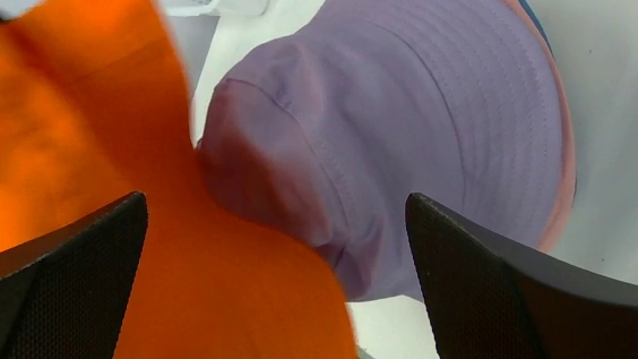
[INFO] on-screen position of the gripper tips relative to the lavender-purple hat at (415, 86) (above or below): below
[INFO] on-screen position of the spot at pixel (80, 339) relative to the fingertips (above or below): below
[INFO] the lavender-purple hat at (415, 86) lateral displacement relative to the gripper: 7.1 cm to the right
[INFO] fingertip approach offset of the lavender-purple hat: 8.8 cm
